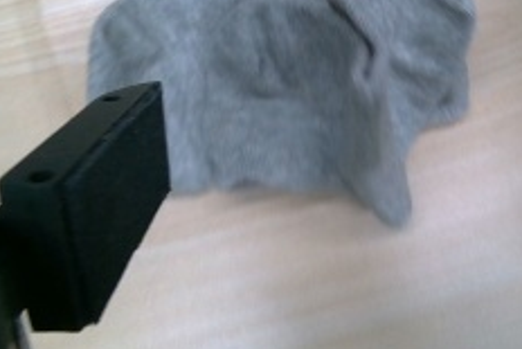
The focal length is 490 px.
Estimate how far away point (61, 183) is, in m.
0.07
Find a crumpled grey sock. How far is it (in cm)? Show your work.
Location: (300, 52)
Opposite edges: (98, 19), (468, 81)
Size in the image = √((468 − 98)² + (81 − 19)²) = 375 px
True size ≈ 14.2 cm
Depth = focal length × true size / size in the image = 490 × 14.2 / 375 = 18.6 cm
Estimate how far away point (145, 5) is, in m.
0.18
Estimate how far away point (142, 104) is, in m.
0.09
